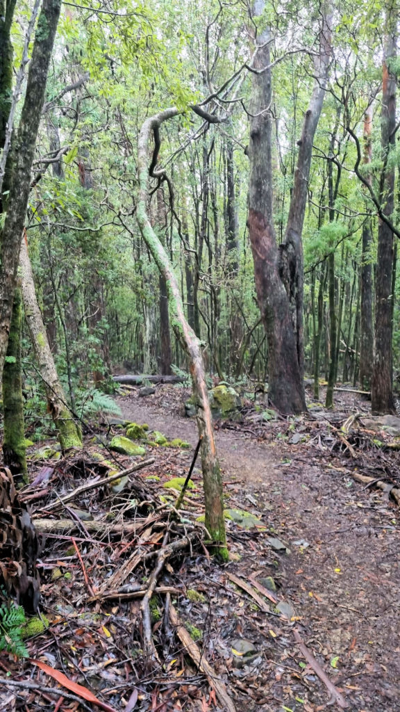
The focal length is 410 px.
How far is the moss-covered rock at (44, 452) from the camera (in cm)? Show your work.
Opposite edges: (33, 452), (60, 451)
Actual span ~ 35.4 cm
Span in pixels = sqrt((60 - 33)**2 + (452 - 451)**2) = 27 px
Depth = focal length * actual span / span in pixels = 410 * 35.4 / 27 = 537.6 cm
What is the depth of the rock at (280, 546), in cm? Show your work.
Opposite edges: (268, 537), (288, 553)
Actual span ~ 26.6 cm
Span in pixels = sqrt((288 - 268)**2 + (553 - 537)**2) = 26 px
Depth = focal length * actual span / span in pixels = 410 * 26.6 / 26 = 419.5 cm
